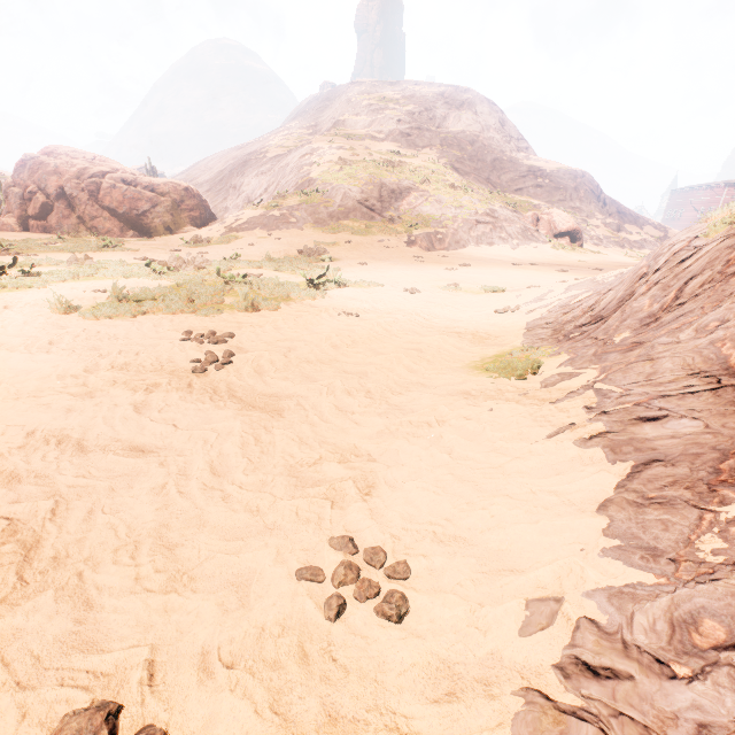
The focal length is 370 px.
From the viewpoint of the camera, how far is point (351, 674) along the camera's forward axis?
1516 millimetres

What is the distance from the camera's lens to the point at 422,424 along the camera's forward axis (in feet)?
11.2

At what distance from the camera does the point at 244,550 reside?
2180 mm

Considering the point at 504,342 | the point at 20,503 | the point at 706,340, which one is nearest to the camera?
the point at 20,503

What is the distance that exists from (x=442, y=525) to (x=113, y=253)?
1689 cm

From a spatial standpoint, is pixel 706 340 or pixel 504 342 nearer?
pixel 706 340

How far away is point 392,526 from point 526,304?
6.62m

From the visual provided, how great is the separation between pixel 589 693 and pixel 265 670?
126 centimetres

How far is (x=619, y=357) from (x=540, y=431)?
1562 millimetres

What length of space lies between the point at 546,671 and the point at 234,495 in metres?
2.04

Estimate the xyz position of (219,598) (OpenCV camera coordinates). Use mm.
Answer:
(-765, 1199, 1904)

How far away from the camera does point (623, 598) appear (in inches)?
60.3

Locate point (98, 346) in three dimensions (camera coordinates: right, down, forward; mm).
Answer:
(-3844, -303, 5246)

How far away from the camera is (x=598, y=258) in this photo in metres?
28.1

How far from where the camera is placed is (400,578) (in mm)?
1858

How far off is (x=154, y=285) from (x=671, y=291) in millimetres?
10457

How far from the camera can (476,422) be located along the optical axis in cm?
321

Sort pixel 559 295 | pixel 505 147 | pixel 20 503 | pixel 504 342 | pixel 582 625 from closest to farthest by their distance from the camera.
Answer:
pixel 582 625 < pixel 20 503 < pixel 504 342 < pixel 559 295 < pixel 505 147

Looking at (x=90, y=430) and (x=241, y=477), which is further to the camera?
(x=90, y=430)

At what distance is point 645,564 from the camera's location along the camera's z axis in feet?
5.34

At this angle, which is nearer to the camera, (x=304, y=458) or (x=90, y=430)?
(x=304, y=458)

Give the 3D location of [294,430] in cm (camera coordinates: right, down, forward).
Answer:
(-68, 59, 344)

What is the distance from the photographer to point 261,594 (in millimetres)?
1905
